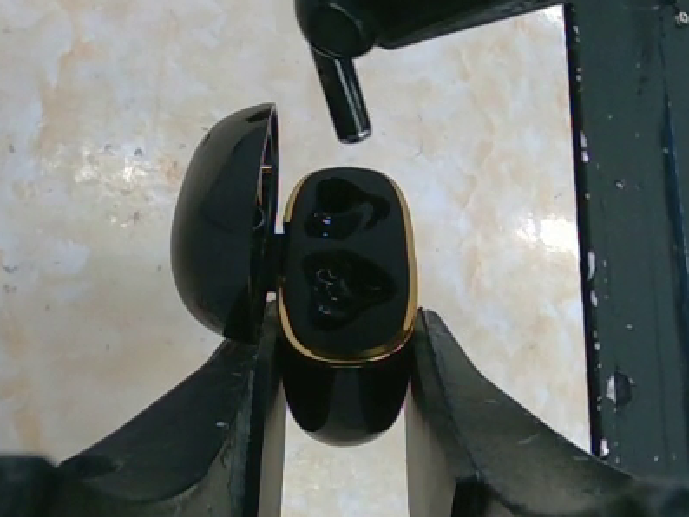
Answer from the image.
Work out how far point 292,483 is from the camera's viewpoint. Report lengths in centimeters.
~30.1 centimeters

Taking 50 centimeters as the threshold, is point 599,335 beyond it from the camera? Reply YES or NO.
NO

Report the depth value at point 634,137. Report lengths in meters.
~0.414 meters

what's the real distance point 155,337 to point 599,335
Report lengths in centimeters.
~21.9 centimeters

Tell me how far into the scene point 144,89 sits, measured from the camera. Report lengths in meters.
~0.309 meters

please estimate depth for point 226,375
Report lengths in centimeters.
~10.6 centimeters

